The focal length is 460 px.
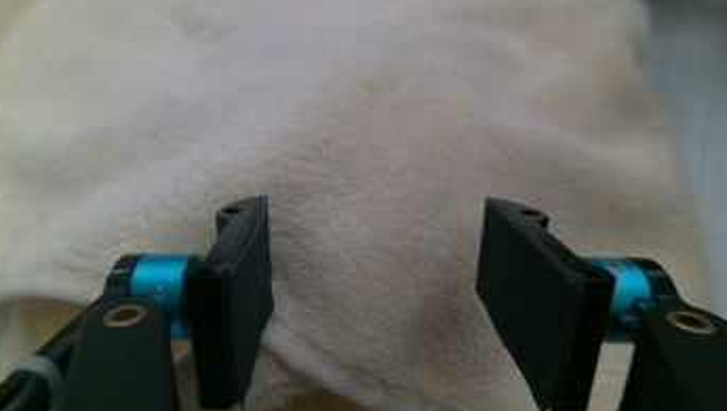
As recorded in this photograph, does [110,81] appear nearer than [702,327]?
No

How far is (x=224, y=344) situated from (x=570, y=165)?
0.145 meters

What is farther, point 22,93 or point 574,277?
point 22,93

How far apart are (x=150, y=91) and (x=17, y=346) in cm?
12.4

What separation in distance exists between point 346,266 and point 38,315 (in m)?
0.104

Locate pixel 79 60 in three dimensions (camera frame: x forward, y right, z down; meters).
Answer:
(0.230, -0.150, -0.077)

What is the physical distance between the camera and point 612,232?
0.167m

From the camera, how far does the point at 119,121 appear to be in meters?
0.198

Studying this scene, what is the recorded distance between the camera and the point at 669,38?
10.88 inches

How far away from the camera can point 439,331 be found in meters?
0.131

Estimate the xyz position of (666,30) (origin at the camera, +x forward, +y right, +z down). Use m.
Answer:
(0.281, 0.178, -0.103)

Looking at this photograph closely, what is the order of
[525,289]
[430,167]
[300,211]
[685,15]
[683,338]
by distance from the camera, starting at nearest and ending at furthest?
1. [683,338]
2. [525,289]
3. [300,211]
4. [430,167]
5. [685,15]

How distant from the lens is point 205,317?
73 millimetres

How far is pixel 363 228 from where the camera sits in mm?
148

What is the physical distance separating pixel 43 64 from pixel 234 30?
102 millimetres

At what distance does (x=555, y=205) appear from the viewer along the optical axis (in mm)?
168

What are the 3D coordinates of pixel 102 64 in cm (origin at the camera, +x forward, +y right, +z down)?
(22.9, -13.6, -7.4)

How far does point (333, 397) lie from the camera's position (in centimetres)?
12.6

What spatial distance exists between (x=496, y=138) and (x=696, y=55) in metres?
0.170

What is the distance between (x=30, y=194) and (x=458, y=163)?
0.563 feet

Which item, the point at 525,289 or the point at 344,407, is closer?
the point at 525,289

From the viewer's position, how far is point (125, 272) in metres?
0.079

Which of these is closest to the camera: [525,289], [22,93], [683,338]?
[683,338]
